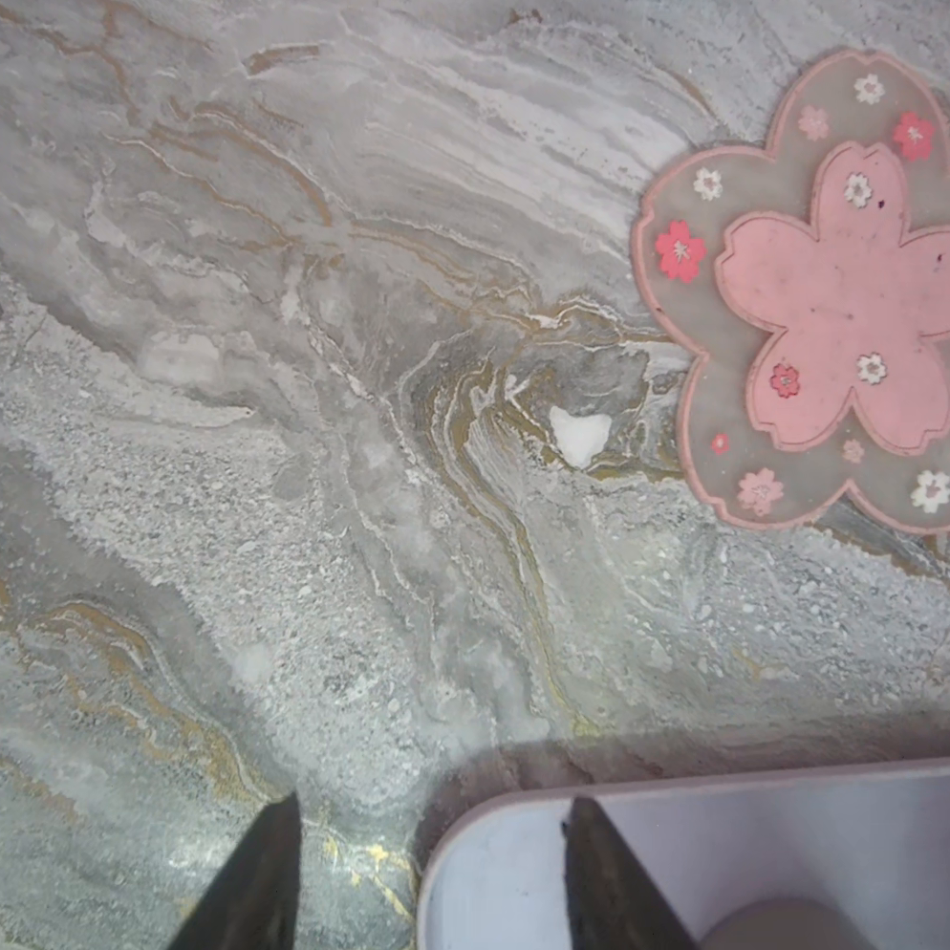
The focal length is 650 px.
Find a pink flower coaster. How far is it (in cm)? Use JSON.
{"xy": [852, 270], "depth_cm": 22.0}
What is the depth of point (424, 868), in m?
0.212
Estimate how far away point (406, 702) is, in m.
0.211
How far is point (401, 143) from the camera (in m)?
0.206
